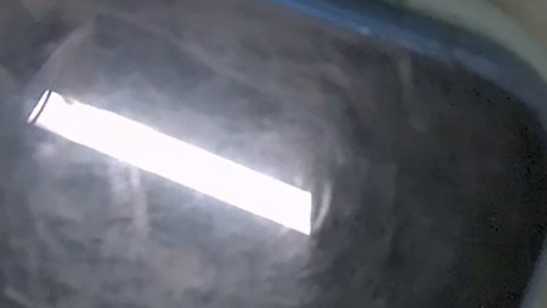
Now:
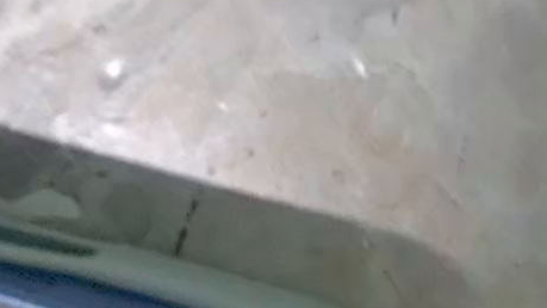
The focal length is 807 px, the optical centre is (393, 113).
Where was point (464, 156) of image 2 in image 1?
out of view
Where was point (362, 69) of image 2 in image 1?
out of view
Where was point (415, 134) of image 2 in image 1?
out of view
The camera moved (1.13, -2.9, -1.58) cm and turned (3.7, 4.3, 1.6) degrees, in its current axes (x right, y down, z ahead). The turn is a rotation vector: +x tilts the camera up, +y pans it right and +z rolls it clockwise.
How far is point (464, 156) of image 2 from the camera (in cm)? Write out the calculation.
Match in image 1: out of view, so can't triangulate
Depth by eye ≈ 9.9 cm
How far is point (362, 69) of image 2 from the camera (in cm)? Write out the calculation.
Match in image 1: out of view, so can't triangulate
Depth by eye ≈ 9.6 cm
